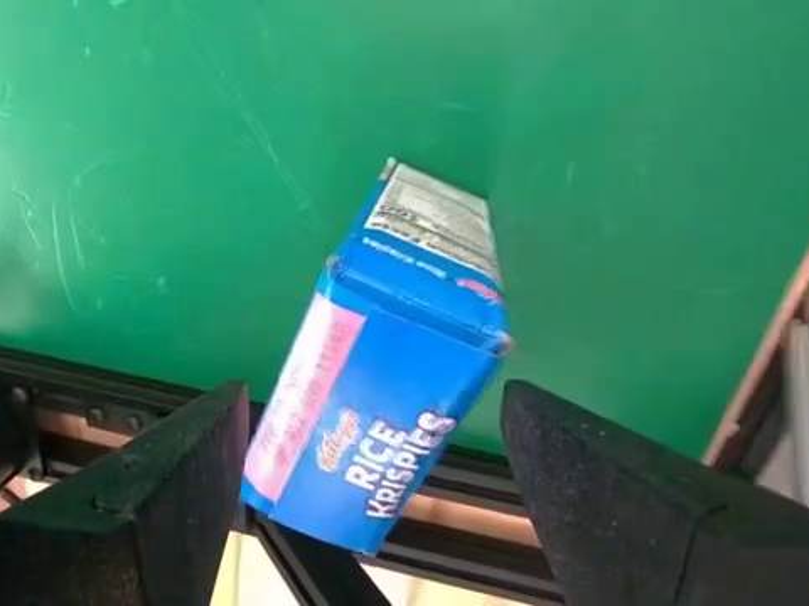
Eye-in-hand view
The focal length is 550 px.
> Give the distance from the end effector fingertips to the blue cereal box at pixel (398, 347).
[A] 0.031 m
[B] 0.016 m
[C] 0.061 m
[B] 0.016 m
